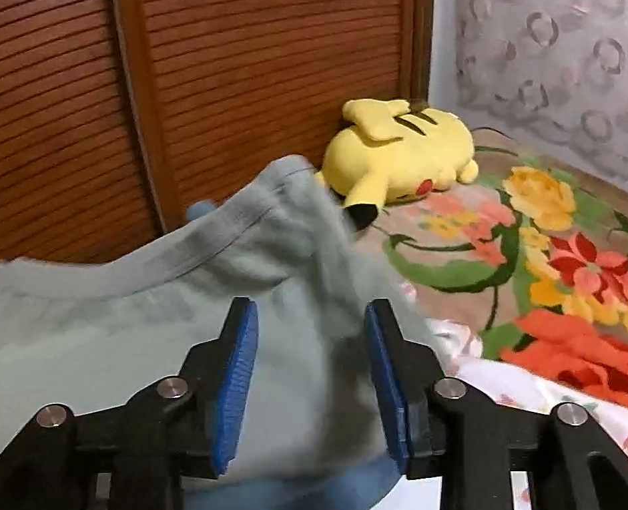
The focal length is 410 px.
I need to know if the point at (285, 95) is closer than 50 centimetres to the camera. No
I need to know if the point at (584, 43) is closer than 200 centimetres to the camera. Yes
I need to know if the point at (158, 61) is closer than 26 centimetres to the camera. No
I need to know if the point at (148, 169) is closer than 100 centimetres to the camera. Yes
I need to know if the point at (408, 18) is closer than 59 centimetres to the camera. No
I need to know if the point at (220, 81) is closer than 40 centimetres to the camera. No
